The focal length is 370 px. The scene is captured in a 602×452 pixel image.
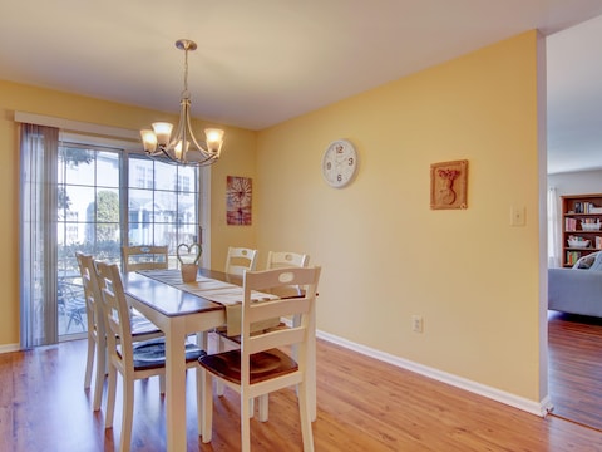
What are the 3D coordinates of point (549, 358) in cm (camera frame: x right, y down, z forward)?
(219, 117, 340)

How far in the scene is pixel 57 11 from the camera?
2074 millimetres

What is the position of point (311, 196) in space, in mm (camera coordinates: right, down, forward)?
(105, -320, 3995)

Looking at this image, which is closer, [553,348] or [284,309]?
[284,309]

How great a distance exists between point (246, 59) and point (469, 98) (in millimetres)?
1655

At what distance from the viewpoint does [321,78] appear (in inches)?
123

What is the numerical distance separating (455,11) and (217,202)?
307cm

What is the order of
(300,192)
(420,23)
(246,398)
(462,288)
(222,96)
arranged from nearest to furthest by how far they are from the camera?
(246,398)
(420,23)
(462,288)
(222,96)
(300,192)

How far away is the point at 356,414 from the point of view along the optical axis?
2.27 m

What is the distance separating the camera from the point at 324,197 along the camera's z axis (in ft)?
12.6

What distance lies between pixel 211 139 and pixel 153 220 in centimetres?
191

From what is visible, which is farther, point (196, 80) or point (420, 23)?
point (196, 80)

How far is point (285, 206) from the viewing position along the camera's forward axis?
4344 mm

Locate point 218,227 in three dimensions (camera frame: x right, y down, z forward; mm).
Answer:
(-1009, 22, 4417)

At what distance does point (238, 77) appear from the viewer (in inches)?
121

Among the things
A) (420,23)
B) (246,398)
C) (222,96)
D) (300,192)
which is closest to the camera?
(246,398)

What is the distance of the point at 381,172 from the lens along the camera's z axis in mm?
3296

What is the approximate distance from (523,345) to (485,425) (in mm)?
567

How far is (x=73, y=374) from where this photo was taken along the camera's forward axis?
2.67 m

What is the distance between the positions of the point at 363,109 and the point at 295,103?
72 centimetres

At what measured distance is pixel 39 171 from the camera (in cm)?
317

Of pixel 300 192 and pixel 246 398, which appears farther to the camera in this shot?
pixel 300 192

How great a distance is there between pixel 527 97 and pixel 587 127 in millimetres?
3146
